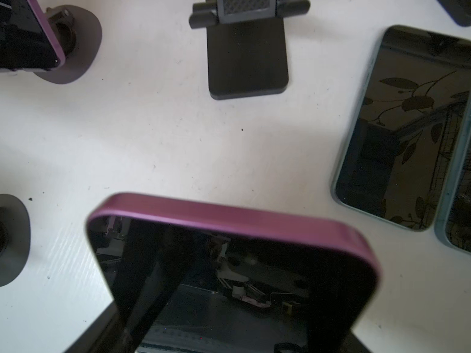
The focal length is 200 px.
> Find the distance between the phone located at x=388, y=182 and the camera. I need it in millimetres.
156 millimetres
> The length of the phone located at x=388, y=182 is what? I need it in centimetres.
14.9 centimetres
